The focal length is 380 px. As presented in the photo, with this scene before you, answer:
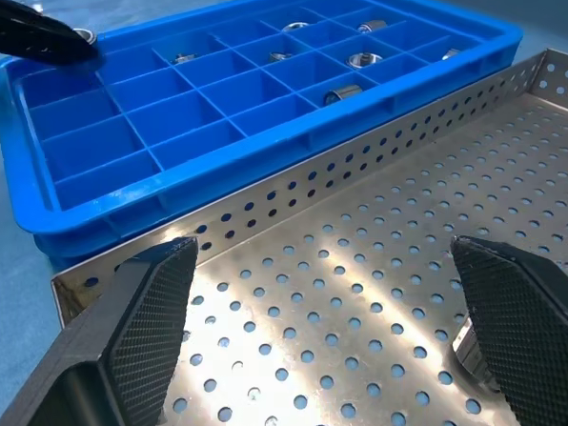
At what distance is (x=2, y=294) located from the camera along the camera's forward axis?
0.734 ft

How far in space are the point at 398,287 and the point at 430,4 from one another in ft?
1.000

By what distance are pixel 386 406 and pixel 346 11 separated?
420 mm

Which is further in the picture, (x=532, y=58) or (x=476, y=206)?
(x=532, y=58)

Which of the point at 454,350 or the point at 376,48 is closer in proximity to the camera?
the point at 454,350

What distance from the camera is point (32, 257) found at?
241mm

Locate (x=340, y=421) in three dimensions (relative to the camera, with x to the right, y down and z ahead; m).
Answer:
(0.025, 0.092, 0.165)

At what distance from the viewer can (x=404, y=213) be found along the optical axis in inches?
9.93

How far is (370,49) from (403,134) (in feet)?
0.428

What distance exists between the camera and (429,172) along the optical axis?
11.05 inches

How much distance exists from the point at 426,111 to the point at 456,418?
0.664 feet

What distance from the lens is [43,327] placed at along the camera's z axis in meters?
0.206

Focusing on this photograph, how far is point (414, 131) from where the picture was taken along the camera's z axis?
28.3 centimetres

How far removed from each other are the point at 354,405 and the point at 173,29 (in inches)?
13.67

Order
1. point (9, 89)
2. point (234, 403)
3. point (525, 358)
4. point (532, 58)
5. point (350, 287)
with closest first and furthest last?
point (525, 358) < point (234, 403) < point (350, 287) < point (9, 89) < point (532, 58)

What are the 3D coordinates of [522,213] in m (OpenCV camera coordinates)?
(0.159, 0.000, 0.250)

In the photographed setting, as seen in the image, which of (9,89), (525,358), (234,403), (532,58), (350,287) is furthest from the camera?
(532,58)

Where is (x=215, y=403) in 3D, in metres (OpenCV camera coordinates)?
(-0.031, 0.087, 0.172)

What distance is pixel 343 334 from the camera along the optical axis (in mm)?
194

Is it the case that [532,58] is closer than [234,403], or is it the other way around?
[234,403]

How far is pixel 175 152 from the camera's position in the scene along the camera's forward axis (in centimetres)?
25.6

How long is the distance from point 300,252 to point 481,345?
148 mm

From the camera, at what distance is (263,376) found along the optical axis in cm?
18.1
